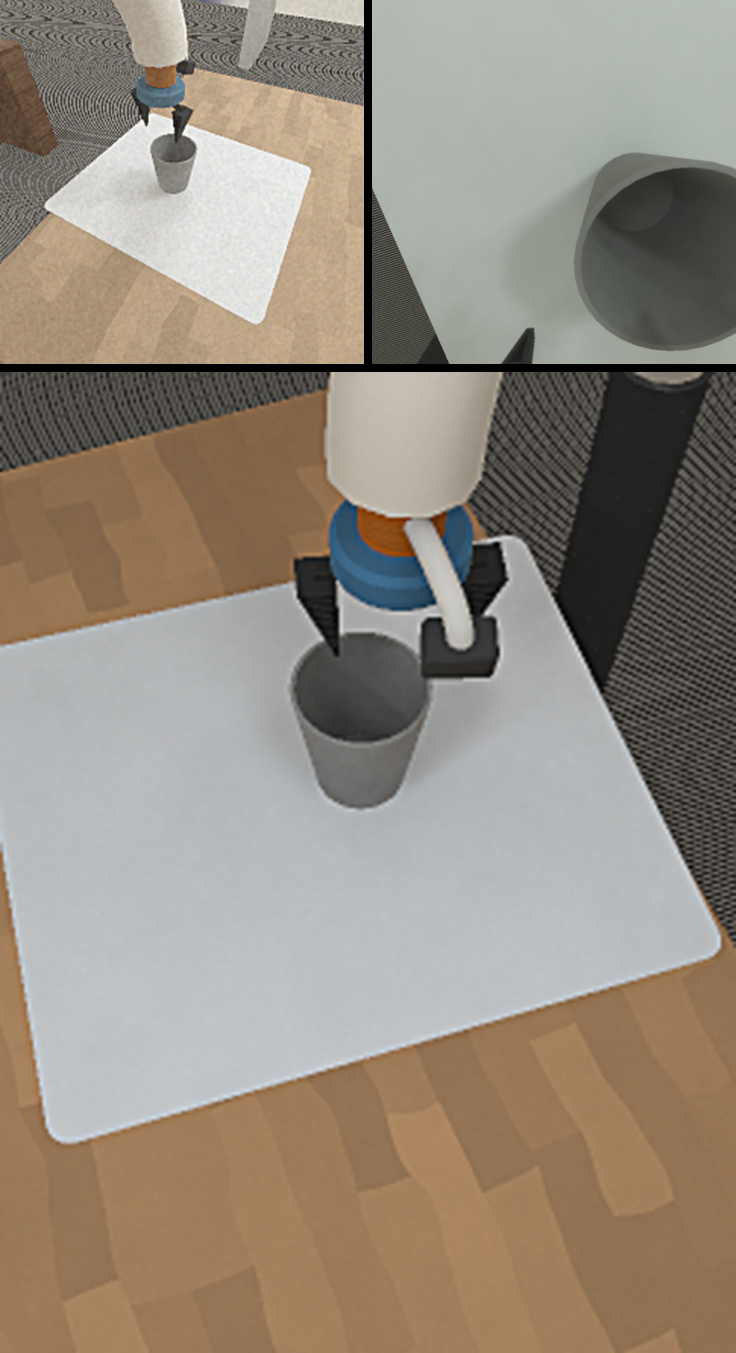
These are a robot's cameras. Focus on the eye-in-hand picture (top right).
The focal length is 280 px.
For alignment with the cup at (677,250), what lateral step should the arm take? 0.046 metres right
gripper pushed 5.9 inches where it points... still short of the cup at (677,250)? No
